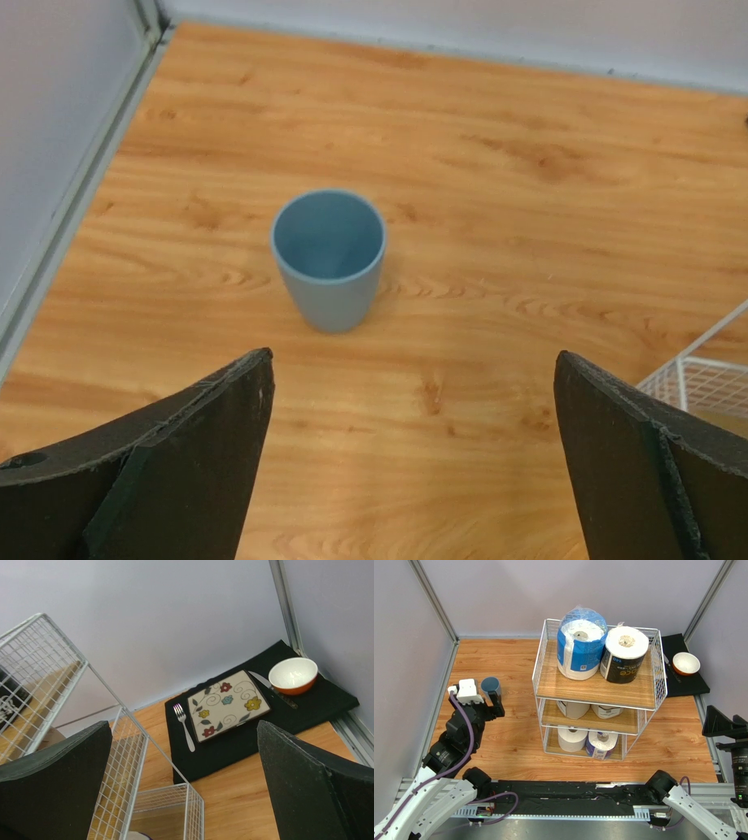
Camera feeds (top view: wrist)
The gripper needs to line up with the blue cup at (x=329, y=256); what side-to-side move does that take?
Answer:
Left 73 millimeters
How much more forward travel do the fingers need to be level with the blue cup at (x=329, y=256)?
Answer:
Approx. 221 millimeters
